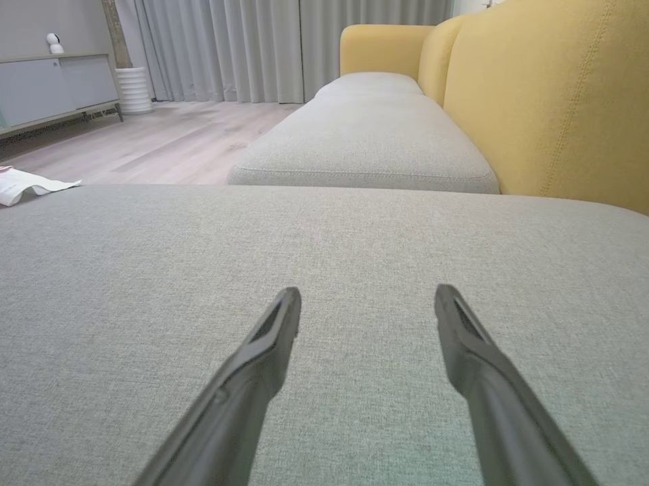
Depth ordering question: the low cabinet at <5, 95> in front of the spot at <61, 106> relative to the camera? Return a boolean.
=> true
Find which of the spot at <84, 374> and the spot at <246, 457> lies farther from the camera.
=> spot at <84, 374>
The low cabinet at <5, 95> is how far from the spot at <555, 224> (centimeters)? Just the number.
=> 279.5
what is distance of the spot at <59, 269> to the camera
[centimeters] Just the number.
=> 28.8
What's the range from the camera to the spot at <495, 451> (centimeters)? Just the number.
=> 5.8
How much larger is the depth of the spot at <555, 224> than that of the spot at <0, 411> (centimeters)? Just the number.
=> 15.7
